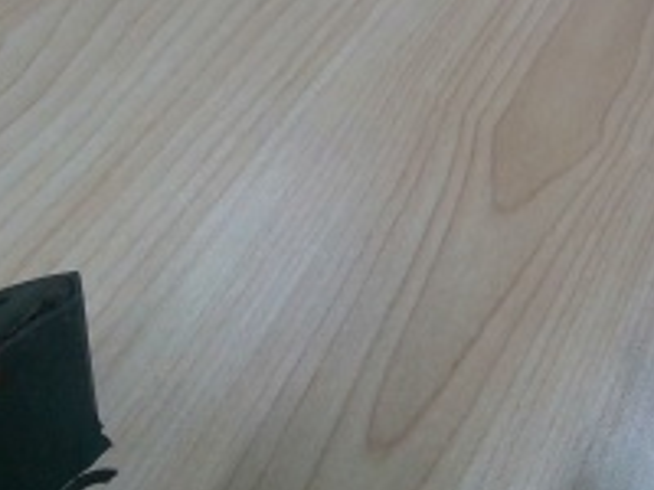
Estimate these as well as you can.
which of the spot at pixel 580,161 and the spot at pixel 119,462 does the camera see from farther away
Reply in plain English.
The spot at pixel 580,161 is the farther one.
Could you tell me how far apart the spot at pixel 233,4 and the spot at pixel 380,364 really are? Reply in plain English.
That's roughly 11.1 centimeters.
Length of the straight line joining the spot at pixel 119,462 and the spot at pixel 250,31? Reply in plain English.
About 11.3 centimeters, straight-line.
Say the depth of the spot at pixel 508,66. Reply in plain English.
The spot at pixel 508,66 sits about 17.5 centimeters away.
